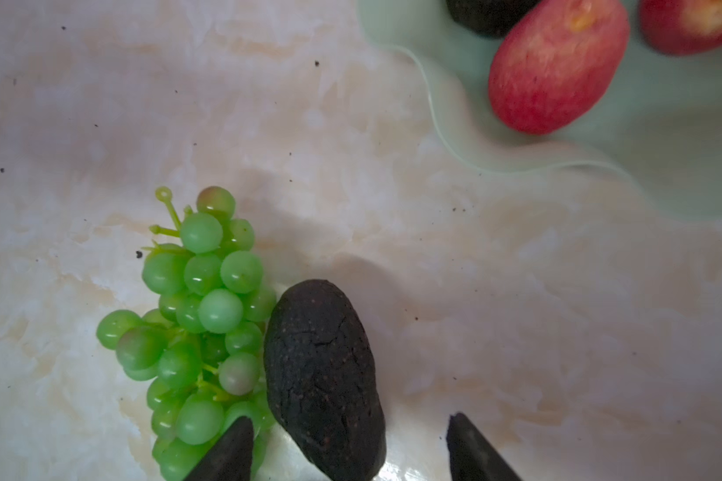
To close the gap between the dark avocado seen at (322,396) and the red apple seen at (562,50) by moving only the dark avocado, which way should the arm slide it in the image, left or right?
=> right
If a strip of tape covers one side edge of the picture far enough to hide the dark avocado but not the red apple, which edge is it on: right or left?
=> left
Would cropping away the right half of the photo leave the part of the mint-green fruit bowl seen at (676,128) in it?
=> no
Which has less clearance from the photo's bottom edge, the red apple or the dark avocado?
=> the dark avocado
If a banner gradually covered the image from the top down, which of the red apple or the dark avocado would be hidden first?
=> the red apple
